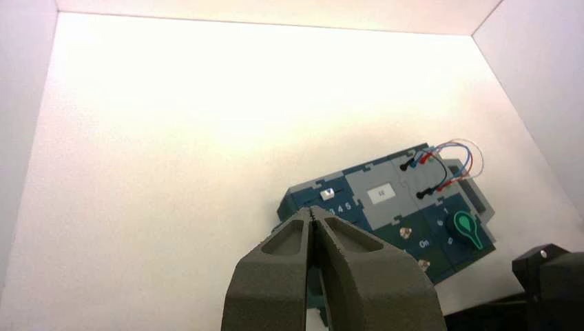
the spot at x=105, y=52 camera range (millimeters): 600
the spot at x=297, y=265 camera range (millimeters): 80
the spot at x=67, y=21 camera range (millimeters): 613
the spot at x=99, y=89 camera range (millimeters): 562
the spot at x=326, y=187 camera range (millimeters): 475
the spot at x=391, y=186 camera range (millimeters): 507
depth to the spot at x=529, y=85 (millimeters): 777
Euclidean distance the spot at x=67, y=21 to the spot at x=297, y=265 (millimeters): 780
